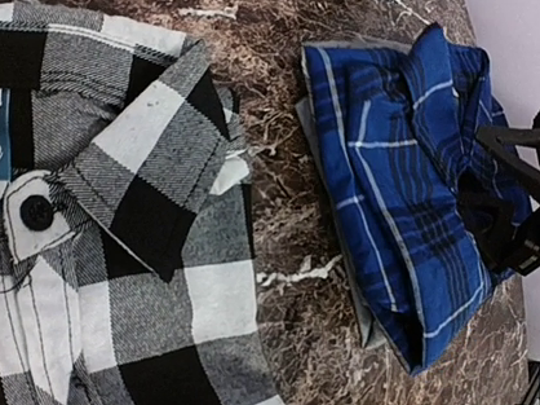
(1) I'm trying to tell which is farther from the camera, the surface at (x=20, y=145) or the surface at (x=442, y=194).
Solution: Of the surface at (x=20, y=145) and the surface at (x=442, y=194), the camera is farther from the surface at (x=442, y=194).
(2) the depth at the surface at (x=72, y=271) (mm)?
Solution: The photo places the surface at (x=72, y=271) at a depth of 146 millimeters.
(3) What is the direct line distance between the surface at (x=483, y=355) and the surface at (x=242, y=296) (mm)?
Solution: From the surface at (x=483, y=355) to the surface at (x=242, y=296) it is 391 millimeters.
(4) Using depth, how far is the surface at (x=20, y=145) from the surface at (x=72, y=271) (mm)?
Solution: The 3D distance between the surface at (x=20, y=145) and the surface at (x=72, y=271) comes to 48 millimeters.
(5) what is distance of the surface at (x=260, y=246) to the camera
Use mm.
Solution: The depth at the surface at (x=260, y=246) is 252 millimeters.
